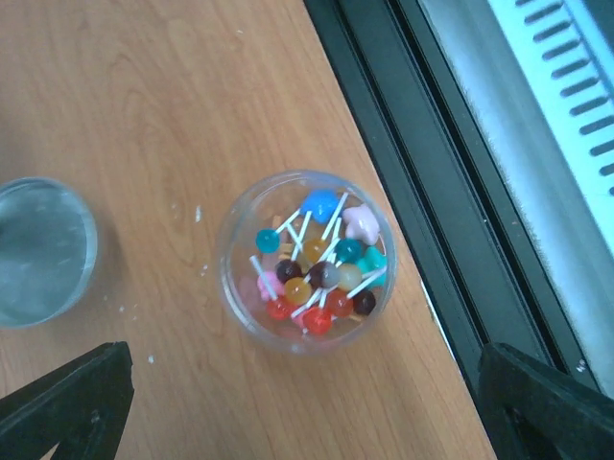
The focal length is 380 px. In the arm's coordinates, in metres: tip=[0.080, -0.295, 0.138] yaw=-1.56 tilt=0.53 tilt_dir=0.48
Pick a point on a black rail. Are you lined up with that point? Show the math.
Black rail: at (432, 192)
Where the gripper would land: (357, 305)
Offset right in the image ≈ 0.039 m
Offset up in the image ≈ 0.061 m
Image right, in the arm's axes = (cos(yaw), sin(yaw)) = (cos(-1.56), sin(-1.56)) = (0.011, -1.000)
Image up, in the arm's axes = (-sin(yaw), cos(yaw)) = (1.000, 0.011)
Move = offset right × image right + offset up × image up = 0.039 × (0.011, -1.000) + 0.061 × (1.000, 0.011) = (0.061, -0.038) m
New position = tip + move = (0.080, -0.295) + (0.061, -0.038) = (0.141, -0.333) m
Length of the move = √(0.061² + (-0.038)²) = 0.072 m
Lined up (within 0.02 m)? 0.072 ≥ 0.02, so no
